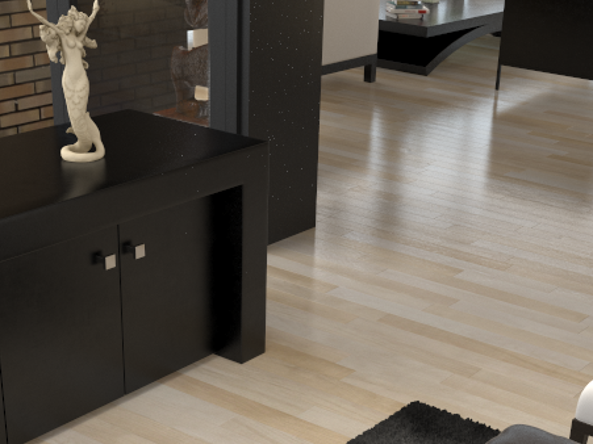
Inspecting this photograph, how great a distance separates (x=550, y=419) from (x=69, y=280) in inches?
60.7

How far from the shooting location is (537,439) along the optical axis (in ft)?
8.23

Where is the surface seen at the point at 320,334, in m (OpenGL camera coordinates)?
(0.09, -0.40, -4.19)

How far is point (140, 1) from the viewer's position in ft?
14.2

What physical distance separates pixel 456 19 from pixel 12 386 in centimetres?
634

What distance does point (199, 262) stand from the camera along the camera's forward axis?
3.77 m

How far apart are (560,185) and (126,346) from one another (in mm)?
3226

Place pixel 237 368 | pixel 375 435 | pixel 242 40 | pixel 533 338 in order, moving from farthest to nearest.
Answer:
1. pixel 242 40
2. pixel 533 338
3. pixel 237 368
4. pixel 375 435

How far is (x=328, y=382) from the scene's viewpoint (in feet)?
12.5

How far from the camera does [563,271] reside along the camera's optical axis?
193 inches

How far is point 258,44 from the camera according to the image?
4745 millimetres

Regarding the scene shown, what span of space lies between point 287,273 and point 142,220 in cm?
133

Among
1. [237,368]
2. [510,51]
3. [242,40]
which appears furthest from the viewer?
[510,51]

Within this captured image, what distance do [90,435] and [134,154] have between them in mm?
855

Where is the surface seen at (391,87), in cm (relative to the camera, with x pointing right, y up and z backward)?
(66, 92, -827)

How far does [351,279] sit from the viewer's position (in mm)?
4723

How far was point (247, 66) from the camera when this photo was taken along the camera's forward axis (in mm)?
4731

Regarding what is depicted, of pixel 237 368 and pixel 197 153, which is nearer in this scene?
pixel 197 153

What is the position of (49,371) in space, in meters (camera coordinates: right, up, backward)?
(-0.71, -0.43, -3.32)

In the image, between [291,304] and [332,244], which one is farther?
[332,244]

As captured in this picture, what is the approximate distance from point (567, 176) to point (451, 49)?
9.19 feet

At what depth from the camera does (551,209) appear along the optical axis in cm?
572

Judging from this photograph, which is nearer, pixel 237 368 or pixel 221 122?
pixel 237 368
